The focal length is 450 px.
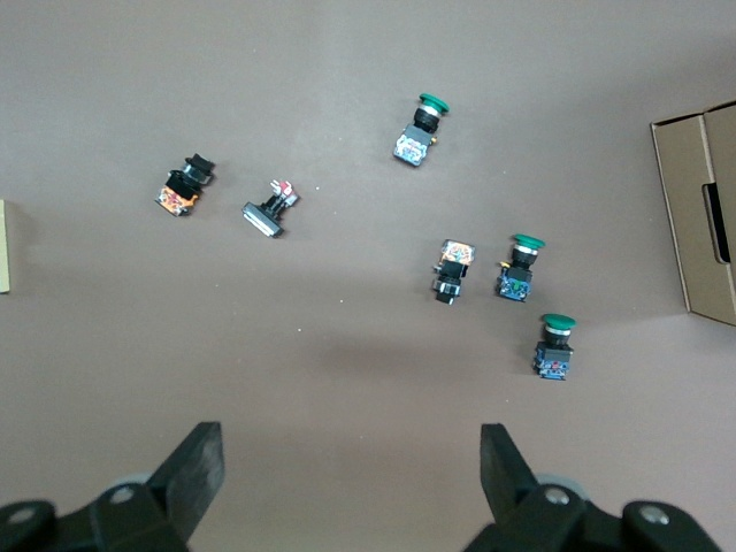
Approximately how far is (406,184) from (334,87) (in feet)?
0.476

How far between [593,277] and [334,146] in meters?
0.366

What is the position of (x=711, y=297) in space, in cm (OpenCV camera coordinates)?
(39.6, 2.3, 51.3)

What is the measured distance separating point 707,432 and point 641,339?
16.3 centimetres

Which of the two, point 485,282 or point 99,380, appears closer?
point 485,282

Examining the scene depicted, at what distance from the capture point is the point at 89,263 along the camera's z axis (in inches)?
22.79

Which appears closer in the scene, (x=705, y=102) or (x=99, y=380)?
(x=705, y=102)

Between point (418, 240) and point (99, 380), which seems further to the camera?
point (99, 380)

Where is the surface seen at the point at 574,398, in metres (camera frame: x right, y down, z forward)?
(0.270, 0.160, 0.587)

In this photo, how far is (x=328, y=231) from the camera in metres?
0.562

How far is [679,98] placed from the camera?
1.723 ft

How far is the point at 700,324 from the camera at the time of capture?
567mm

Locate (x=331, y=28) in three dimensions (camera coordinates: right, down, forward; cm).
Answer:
(-4.7, -29.7, 52.5)

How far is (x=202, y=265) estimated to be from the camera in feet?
1.884

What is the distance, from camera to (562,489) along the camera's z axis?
0.105 metres

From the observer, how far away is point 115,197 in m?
0.564

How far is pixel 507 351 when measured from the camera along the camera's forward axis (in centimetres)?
58.0

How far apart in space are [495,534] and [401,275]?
48.4cm

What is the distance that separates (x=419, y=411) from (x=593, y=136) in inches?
16.17

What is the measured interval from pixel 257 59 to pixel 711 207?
54.0cm

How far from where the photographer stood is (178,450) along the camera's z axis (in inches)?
5.24
